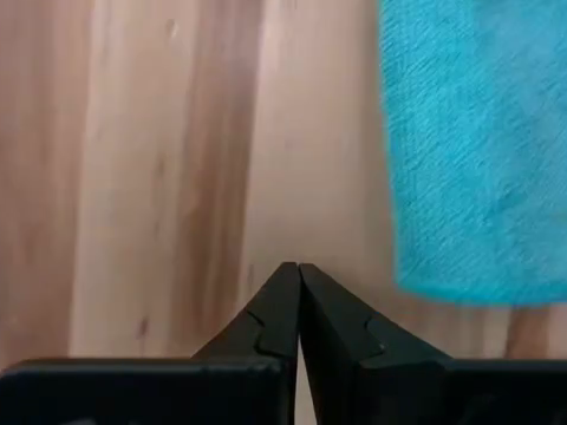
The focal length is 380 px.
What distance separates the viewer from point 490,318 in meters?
0.123

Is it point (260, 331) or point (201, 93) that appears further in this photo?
point (201, 93)

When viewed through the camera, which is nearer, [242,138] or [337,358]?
[337,358]

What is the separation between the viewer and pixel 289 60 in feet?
0.346

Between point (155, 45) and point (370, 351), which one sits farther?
point (155, 45)

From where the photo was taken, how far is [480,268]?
11.3 cm

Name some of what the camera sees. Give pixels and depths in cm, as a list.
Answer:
- towel (502, 154): 11.3 cm

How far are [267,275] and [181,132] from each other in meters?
0.046

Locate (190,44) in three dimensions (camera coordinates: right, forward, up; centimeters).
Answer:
(-2.5, 10.0, 4.5)

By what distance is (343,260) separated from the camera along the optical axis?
0.370 ft

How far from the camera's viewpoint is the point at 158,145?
0.331 ft

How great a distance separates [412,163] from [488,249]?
0.034m

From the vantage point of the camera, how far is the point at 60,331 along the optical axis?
0.100 m

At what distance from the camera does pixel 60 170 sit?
9.7 centimetres

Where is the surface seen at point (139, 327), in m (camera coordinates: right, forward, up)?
(-0.040, 0.104, -0.032)

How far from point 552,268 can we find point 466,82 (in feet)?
0.202

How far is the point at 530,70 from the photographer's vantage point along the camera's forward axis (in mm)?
113

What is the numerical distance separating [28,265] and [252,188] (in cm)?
6.2
